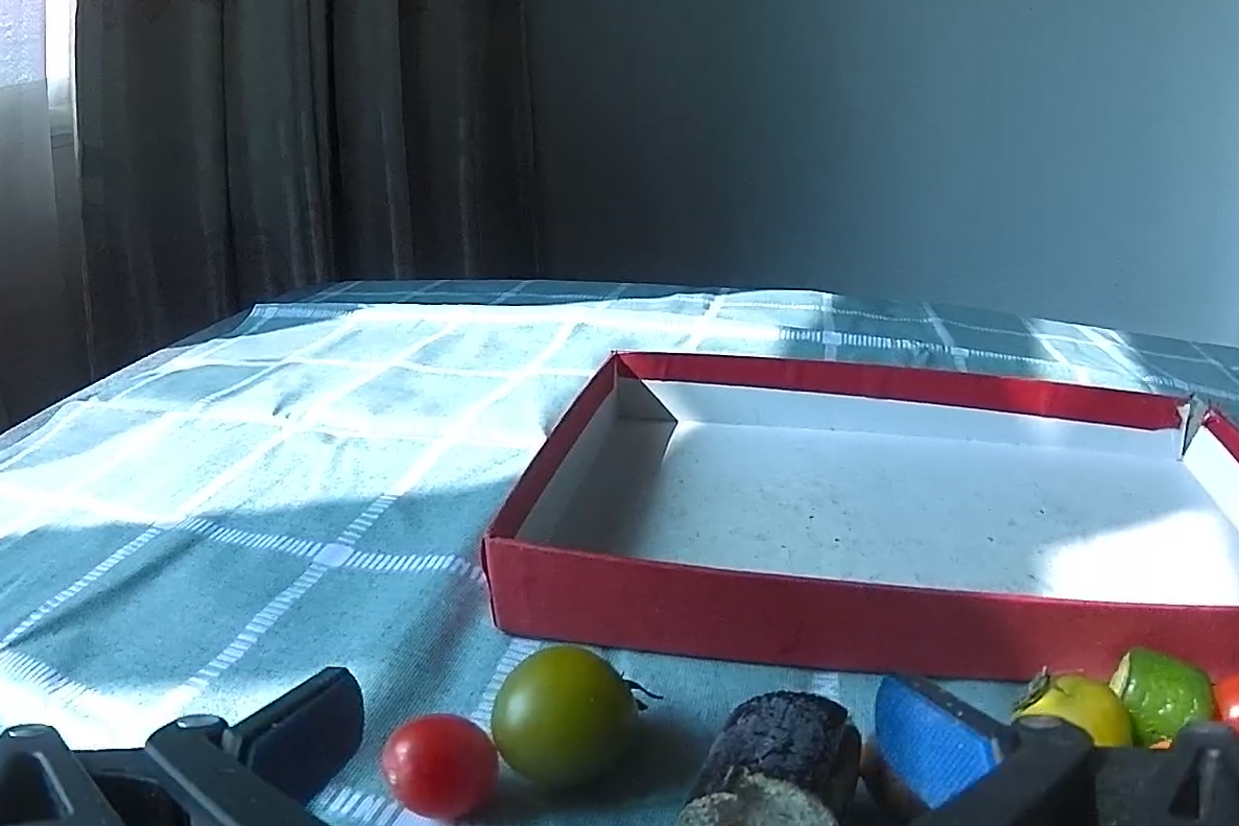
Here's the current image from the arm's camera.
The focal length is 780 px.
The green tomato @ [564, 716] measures 3.4 centimetres across.
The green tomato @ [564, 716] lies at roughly 17.4 centimetres from the camera.
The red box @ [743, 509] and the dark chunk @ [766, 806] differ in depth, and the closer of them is the dark chunk.
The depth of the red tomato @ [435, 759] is 16.5 centimetres.
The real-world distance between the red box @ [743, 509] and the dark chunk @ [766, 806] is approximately 17.0 centimetres.
